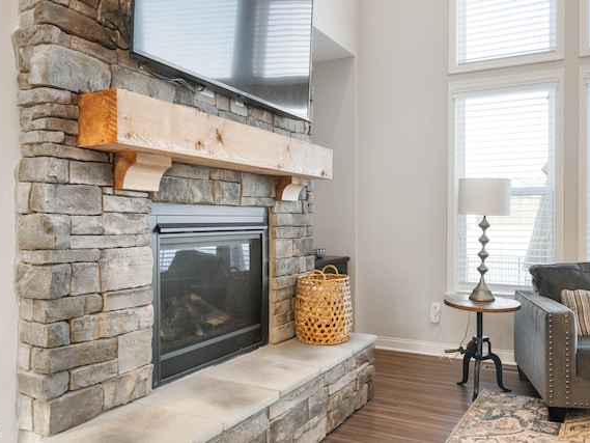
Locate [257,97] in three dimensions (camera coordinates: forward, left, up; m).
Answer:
(2.65, 0.19, 0.65)

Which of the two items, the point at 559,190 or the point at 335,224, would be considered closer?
the point at 559,190

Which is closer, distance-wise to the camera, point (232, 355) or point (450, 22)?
point (232, 355)

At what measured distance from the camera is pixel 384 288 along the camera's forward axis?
169 inches

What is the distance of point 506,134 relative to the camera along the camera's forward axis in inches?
152

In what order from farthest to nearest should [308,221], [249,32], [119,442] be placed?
[308,221] > [249,32] > [119,442]

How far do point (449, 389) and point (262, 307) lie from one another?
4.46ft

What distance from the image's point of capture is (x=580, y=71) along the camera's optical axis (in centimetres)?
362

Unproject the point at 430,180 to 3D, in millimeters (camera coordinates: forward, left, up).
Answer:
(4101, -1100, 336)

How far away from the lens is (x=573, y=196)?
11.9ft

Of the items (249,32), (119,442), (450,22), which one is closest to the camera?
(119,442)

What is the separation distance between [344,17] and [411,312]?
2479 millimetres

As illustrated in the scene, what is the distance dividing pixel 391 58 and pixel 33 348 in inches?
139

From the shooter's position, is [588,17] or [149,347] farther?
[588,17]

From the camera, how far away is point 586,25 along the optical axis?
3.60 m

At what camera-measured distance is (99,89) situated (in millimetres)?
1879

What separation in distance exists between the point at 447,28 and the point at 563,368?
2684 mm

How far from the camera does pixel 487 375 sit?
356 centimetres

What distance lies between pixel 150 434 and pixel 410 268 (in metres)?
2.88

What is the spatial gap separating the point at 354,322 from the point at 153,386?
2481mm

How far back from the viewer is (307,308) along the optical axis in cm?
297

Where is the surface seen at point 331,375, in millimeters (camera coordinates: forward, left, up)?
(2633, -189, -796)

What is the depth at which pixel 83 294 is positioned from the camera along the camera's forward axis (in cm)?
182
